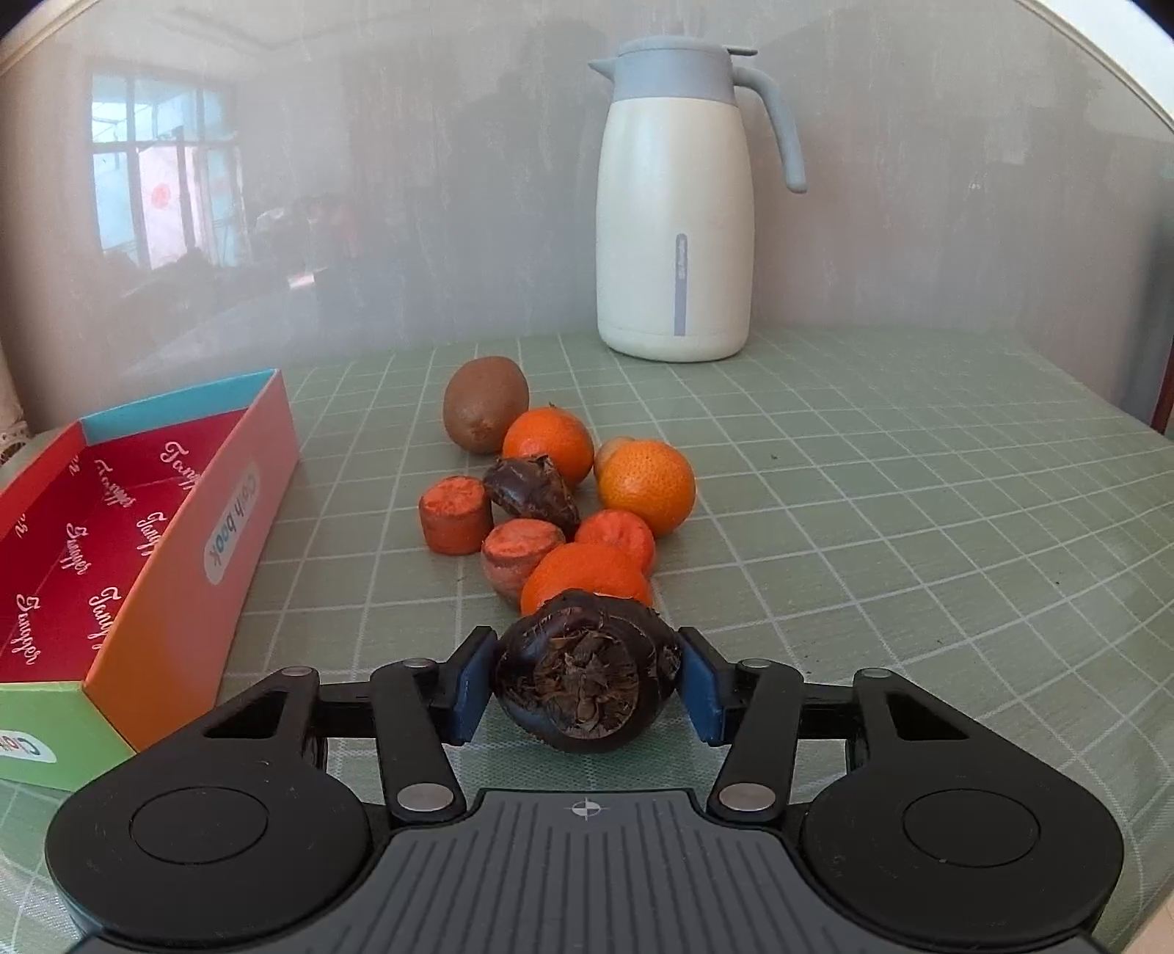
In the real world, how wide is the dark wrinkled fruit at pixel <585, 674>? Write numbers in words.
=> Four centimetres.
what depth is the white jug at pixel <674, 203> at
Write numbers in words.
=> Thirty-four centimetres.
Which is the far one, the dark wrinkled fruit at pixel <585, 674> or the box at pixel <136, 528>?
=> The box.
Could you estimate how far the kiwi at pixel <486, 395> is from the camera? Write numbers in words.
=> Twenty-seven centimetres.
